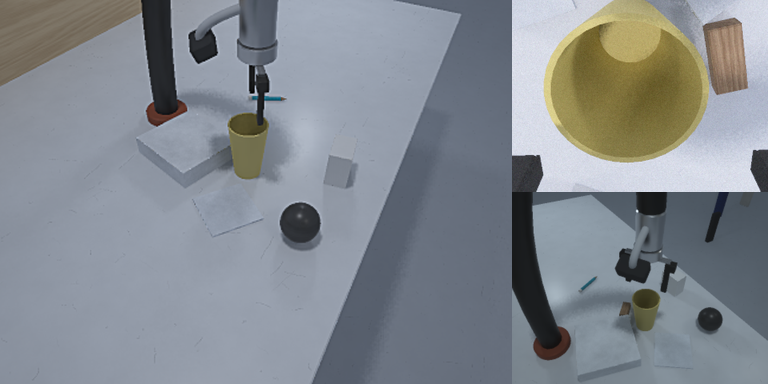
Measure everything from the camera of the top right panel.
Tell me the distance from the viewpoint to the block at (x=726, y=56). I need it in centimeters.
23.5 centimeters.
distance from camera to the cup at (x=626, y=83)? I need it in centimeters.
22.5 centimeters.
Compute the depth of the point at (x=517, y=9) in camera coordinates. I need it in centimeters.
23.5 centimeters.
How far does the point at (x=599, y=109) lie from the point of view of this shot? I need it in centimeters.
18.9 centimeters.
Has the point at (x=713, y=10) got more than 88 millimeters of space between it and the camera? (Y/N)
Y.
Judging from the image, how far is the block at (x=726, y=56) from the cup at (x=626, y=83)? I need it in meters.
0.074 meters.
